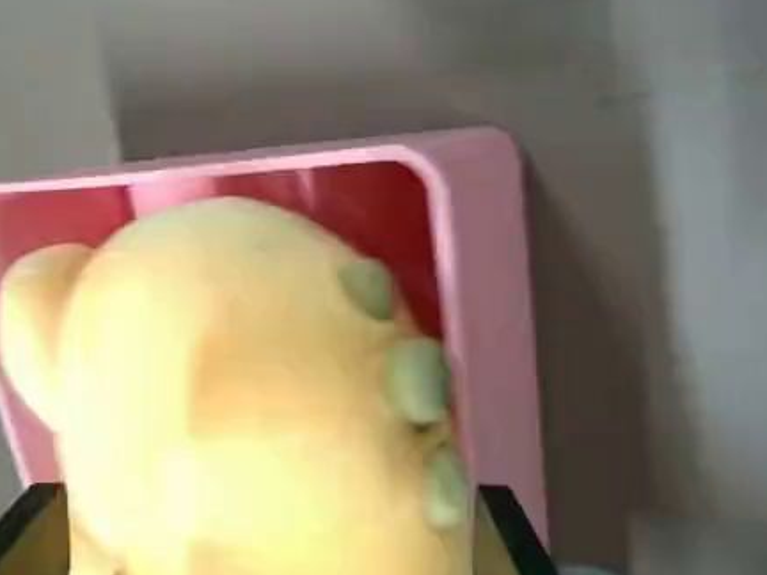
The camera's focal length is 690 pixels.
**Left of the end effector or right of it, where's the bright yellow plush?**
Left

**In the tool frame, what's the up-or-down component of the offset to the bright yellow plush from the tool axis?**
2.1 centimeters up

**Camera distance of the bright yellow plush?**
~17.3 centimeters

